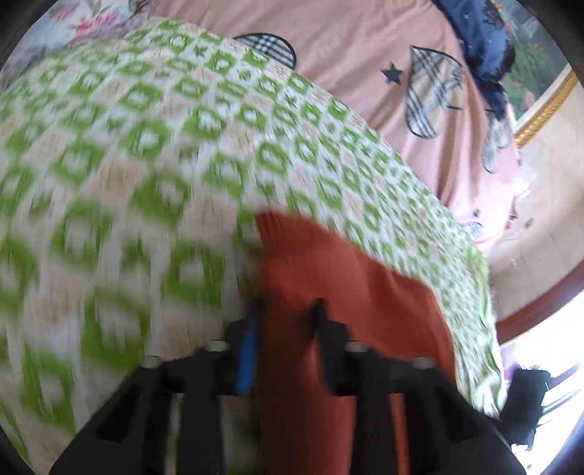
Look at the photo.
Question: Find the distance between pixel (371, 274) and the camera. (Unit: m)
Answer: 0.198 meters

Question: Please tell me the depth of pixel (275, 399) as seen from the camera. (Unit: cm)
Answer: 11.0 centimeters

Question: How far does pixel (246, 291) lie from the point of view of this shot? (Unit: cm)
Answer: 14.7 centimeters

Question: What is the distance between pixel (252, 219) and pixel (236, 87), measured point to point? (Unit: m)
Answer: 0.199 meters

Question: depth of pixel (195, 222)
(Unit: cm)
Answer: 14.6 centimeters

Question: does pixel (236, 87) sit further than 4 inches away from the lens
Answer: yes

